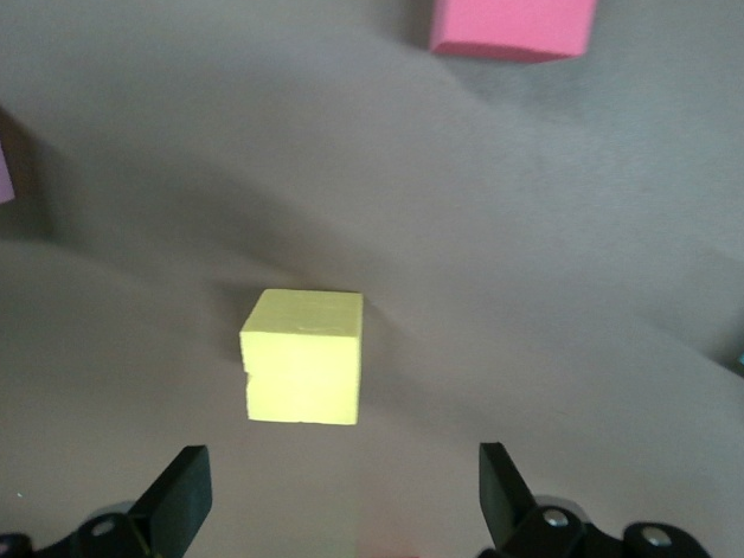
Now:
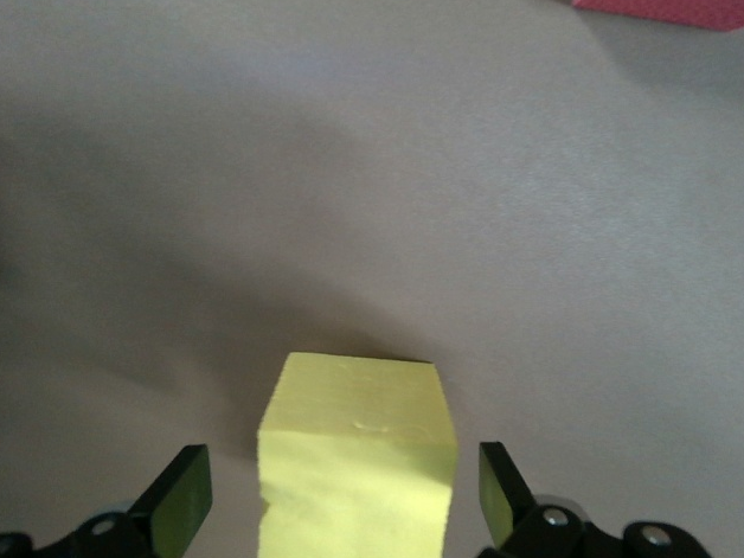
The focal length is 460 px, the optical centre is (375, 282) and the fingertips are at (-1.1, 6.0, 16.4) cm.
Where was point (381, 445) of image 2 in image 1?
[313, 338]
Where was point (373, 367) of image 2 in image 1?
[319, 296]
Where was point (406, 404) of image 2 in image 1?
[333, 316]
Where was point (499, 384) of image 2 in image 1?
[407, 306]
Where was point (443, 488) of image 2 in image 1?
[352, 364]
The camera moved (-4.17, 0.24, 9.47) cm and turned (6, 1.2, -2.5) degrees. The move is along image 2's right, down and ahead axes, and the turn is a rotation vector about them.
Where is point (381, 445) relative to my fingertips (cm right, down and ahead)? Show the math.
Match in image 1: (313, 338)
Lens distortion: small
With the camera's turn undone = (313, 338) rotated by (-6, -1.2, 2.5) degrees = (298, 385)
Disparity in x = 298 - 381 = -83 px
Pixels from centre = 298 - 375 = -77 px
Depth = (focal length * move right - pixels from centre * move ahead) / disparity = (460 * (-4.17) - (-77) * 9.47) / (-83) = (-1918.2 - (-729.19)) / (-83) = -1189.01 / (-83) = 14.3 cm
Right of the camera = (x - centre x) * depth / focal length = (381 - 375) * 14.3 / 460 = 0.2 cm
Down from the camera = (y - centre y) * depth / focal length = (445 - 282) * 14.3 / 460 = 5.1 cm
Offset = (right, down, depth) - fingertips = (0.2, 5.1, 14.3) - (-1.1, 6.0, 16.4) = (1.3, -0.9, -2.1) cm
Between the fingers? maybe
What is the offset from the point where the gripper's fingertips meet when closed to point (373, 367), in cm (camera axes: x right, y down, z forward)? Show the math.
Match in image 1: (319, 296)
Lens distortion: small
With the camera's turn undone = (319, 296) rotated by (-6, -1.2, 2.5) degrees = (307, 342)
Disparity in x = 307 - 373 = -66 px
Pixels from centre = 307 - 375 = -68 px
Depth = (focal length * move right - pixels from centre * move ahead) / disparity = (460 * (-4.17) - (-68) * 9.47) / (-66) = (-1918.2 - (-643.96)) / (-66) = -1274.24 / (-66) = 19.3 cm
Right of the camera = (x - centre x) * depth / focal length = (373 - 375) * 19.3 / 460 = -0.1 cm
Down from the camera = (y - centre y) * depth / focal length = (367 - 282) * 19.3 / 460 = 3.6 cm
Offset = (right, down, depth) - fingertips = (-0.1, 3.6, 19.3) - (-1.1, 6.0, 16.4) = (1.0, -2.4, 2.9) cm
Between the fingers? no
